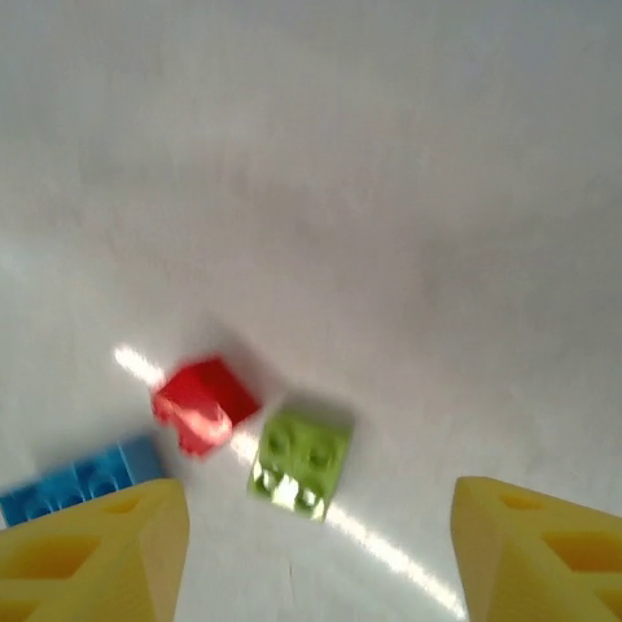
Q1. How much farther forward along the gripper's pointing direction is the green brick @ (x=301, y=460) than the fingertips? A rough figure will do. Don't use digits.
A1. Three inches.

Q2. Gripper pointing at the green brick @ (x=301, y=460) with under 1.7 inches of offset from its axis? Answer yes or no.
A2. No.

